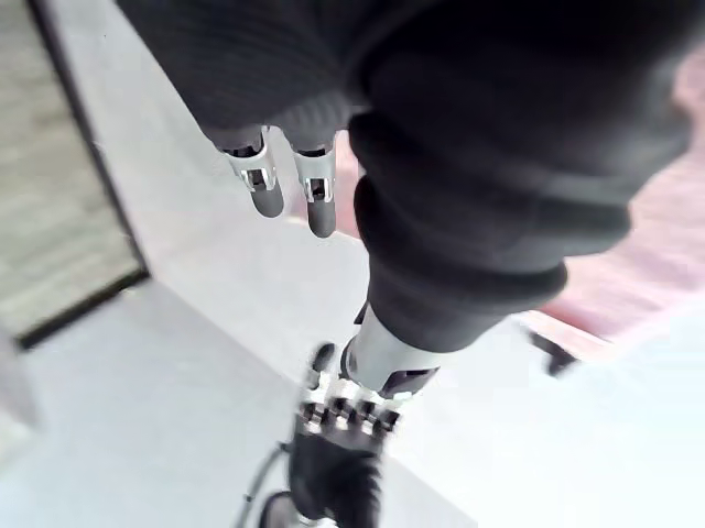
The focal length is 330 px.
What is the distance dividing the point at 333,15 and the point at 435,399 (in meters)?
0.714

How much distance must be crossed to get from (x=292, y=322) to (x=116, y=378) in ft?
1.478

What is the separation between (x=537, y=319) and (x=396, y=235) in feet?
1.074

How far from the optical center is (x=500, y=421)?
617 mm

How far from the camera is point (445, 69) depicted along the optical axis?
7.2 centimetres

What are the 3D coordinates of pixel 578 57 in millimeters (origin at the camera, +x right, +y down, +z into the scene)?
(40, -41, 61)

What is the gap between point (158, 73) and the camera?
59.2cm

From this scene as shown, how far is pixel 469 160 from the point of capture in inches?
3.14

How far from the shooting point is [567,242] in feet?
0.299

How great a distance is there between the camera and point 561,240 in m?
0.090

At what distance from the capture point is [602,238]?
0.305 feet

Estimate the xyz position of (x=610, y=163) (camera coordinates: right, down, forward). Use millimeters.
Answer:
(55, -25, 74)

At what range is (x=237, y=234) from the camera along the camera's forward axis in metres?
0.759

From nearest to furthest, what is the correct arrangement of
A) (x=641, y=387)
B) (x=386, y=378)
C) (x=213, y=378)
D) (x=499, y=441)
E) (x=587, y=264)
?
(x=386, y=378), (x=587, y=264), (x=641, y=387), (x=499, y=441), (x=213, y=378)

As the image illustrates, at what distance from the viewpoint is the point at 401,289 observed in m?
0.128

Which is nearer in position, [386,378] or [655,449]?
[386,378]

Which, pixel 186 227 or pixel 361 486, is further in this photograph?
pixel 186 227

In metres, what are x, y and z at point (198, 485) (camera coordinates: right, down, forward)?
(-0.362, 0.459, 0.726)

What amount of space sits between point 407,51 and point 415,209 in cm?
3.7

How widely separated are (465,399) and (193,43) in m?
0.666

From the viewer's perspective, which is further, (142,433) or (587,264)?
(142,433)

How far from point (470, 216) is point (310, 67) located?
65 mm

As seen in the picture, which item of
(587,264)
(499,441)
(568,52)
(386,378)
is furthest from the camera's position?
(499,441)
